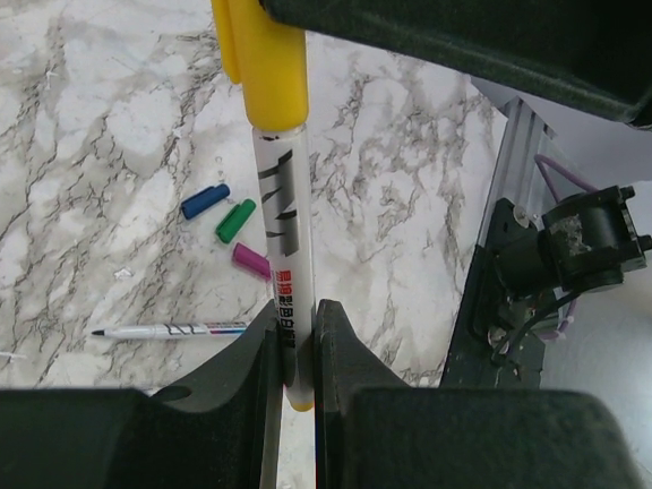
1. Give me the depth of the yellow pen cap at [272, 85]. Use inches. Format: JSON
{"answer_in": 2.8}
2. The white pen at [282, 226] and the uncapped pen at [173, 331]: which is further from the camera? Format: JSON
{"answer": "uncapped pen"}
3. Pick the farther one: the surface at [566, 22] or the surface at [320, 66]. Format: JSON
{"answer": "surface at [320, 66]"}
4. The surface at [43, 342] or the surface at [588, 274], farther from camera? Format: JSON
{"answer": "surface at [588, 274]"}
5. Identify the one closer to the camera: the surface at [267, 88] or the surface at [27, 5]. Format: JSON
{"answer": "surface at [267, 88]"}
